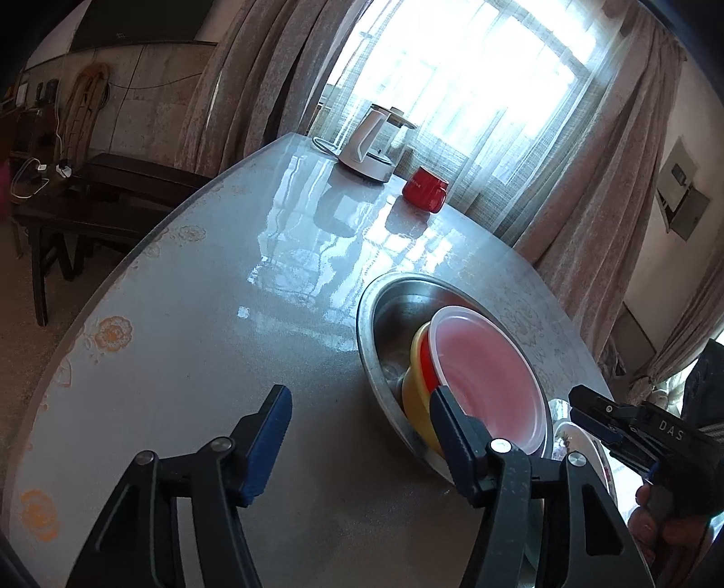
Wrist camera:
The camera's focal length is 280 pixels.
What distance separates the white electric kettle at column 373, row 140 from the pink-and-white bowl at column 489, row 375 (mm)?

501 mm.

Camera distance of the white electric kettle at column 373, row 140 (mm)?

484 mm.

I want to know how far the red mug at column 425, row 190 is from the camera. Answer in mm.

550 mm.

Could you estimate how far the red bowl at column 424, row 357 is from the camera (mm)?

145 mm.

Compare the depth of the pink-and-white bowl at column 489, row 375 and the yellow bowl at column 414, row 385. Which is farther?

The pink-and-white bowl.

